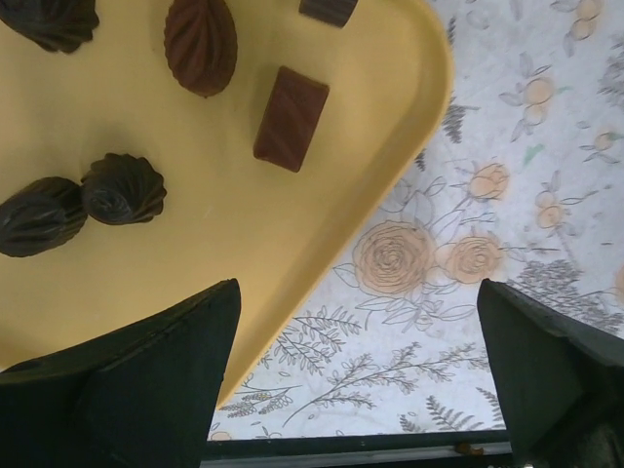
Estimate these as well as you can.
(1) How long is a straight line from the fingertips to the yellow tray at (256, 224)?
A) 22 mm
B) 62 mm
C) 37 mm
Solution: B
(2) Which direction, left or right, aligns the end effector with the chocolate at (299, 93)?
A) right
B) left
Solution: B
